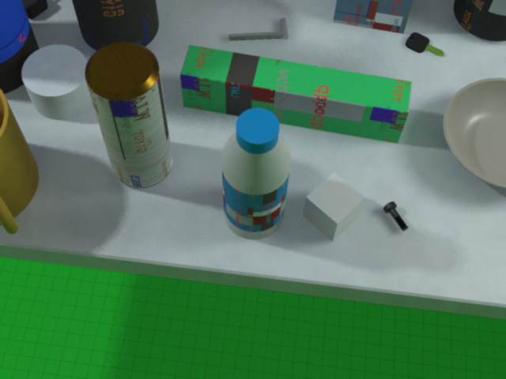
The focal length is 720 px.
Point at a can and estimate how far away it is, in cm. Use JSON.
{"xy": [130, 112], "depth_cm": 51.5}
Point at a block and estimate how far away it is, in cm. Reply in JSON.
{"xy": [333, 206], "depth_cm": 57.2}
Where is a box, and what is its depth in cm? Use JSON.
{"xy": [296, 93], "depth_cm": 60.8}
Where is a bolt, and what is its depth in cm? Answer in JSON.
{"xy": [395, 215], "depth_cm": 59.8}
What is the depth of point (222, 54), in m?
0.628
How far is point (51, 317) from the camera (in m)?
1.372
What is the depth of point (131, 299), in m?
1.392
